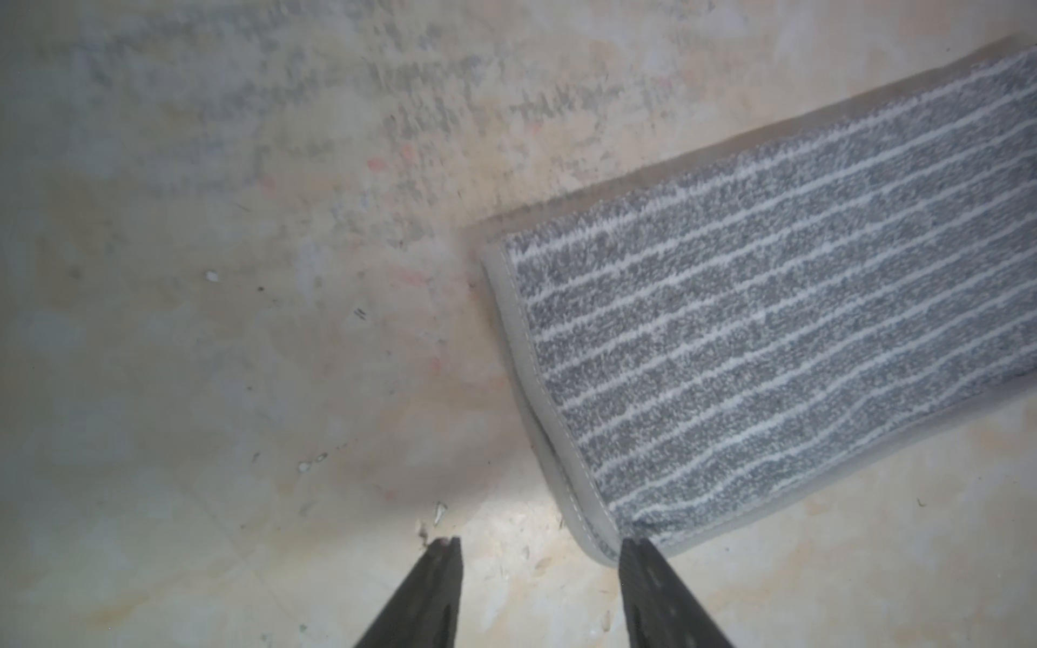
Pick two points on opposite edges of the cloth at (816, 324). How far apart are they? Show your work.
Actual size ≈ 12.6 cm
Edge pixels: (753, 150), (864, 454)
Apparent size = √((864 - 753)² + (454 - 150)²) = 324 px
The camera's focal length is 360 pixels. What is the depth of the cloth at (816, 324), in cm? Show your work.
Depth = focal length · actual size / apparent size = 360 · 12.6 / 324 = 14.0 cm
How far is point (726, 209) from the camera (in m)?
0.134
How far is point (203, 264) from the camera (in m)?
0.111
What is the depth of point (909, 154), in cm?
14.8
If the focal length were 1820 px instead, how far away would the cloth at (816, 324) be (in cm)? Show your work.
Depth = focal length · actual size / apparent size = 1820 · 12.6 / 324 = 70.8 cm
